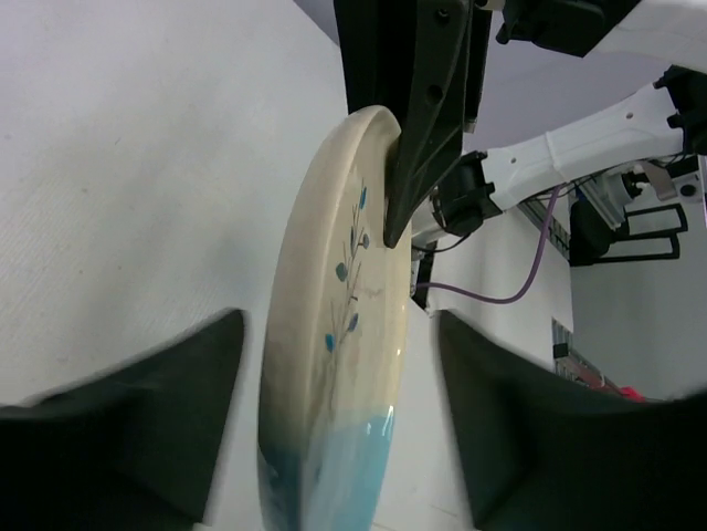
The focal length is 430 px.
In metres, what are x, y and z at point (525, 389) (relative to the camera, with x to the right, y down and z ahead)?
(0.031, 0.022, 0.078)

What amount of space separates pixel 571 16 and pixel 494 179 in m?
0.26

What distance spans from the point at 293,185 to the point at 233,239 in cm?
11.9

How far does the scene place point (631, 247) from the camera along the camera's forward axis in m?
2.00

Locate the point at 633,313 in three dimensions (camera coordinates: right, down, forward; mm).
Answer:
(1319, 201, 2034)

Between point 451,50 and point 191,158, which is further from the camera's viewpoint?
point 191,158

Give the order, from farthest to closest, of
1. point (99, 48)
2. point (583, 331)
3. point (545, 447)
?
1. point (583, 331)
2. point (99, 48)
3. point (545, 447)

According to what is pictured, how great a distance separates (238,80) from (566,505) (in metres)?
0.55

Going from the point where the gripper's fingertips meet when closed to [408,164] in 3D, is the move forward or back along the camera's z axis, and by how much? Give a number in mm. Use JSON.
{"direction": "forward", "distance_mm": 63}

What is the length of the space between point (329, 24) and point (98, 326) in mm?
580

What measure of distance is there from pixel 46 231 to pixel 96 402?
33.1 cm

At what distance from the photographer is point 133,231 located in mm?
378

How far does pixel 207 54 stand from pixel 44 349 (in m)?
0.36

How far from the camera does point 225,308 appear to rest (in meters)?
0.42

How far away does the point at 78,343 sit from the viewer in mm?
325

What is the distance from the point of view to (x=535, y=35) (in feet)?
0.87

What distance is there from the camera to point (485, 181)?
1.690ft

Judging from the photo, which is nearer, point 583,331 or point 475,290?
point 475,290

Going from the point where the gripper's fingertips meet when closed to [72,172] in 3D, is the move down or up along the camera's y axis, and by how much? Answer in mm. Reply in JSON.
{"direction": "up", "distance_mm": 99}

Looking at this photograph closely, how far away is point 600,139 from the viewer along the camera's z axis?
45.0 centimetres

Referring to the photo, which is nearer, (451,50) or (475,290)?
(451,50)

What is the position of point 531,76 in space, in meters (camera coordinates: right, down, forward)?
(0.295, -0.327, 0.719)

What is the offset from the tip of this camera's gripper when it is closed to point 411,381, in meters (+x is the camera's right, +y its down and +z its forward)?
(0.077, 0.126, 0.412)

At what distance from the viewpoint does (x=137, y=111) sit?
0.41 m

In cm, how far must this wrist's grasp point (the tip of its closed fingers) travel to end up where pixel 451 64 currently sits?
12.2

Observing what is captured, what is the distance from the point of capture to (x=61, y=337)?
1.043 ft

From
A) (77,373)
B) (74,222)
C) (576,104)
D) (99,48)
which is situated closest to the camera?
(77,373)
